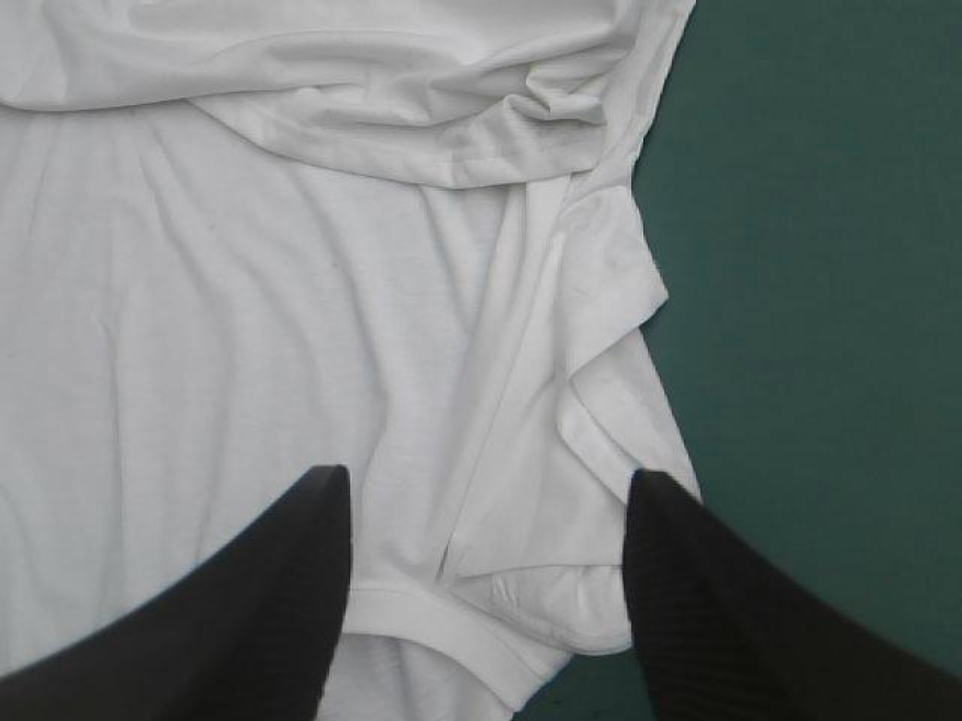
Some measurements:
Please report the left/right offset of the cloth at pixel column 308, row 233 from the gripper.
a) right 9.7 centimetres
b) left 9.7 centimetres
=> b)
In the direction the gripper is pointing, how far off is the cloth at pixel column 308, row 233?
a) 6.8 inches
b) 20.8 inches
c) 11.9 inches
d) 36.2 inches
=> c)
